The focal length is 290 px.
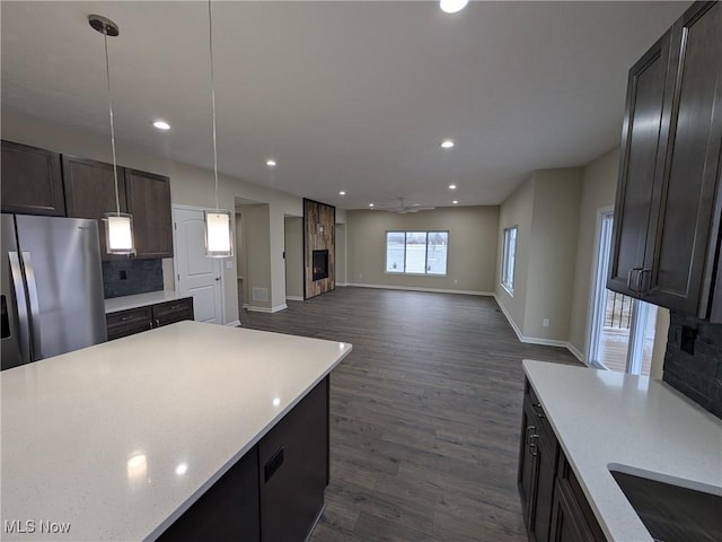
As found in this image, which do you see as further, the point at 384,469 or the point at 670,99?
the point at 384,469

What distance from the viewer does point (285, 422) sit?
132 centimetres

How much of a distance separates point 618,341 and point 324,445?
4228mm

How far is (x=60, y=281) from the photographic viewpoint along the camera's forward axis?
7.34 ft

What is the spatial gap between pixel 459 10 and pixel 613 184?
2943mm

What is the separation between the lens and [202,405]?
1157 mm

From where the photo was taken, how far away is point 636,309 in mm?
2797

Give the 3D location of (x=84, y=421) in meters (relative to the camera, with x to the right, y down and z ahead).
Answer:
(-0.99, 0.54, 1.04)

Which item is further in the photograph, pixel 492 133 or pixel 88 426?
pixel 492 133

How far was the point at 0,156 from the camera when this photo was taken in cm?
221

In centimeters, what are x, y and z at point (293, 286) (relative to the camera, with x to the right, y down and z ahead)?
(-177, 40, 769)

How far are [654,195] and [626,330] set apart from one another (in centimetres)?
389

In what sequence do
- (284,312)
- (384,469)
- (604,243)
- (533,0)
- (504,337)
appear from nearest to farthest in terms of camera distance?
(533,0) → (384,469) → (604,243) → (504,337) → (284,312)

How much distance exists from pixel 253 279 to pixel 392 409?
4788 mm

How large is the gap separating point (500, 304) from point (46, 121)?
8183 mm

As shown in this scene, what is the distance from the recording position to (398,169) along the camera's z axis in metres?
4.46

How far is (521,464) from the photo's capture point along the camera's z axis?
1830 millimetres

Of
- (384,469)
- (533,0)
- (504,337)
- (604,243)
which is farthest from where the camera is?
(504,337)

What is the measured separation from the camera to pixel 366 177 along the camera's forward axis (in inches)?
198

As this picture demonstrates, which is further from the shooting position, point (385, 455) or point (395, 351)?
point (395, 351)

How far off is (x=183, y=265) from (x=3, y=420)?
3463 mm

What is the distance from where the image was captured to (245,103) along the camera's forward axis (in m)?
2.38

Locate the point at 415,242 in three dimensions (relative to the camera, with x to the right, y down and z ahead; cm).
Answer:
(176, -93, 938)
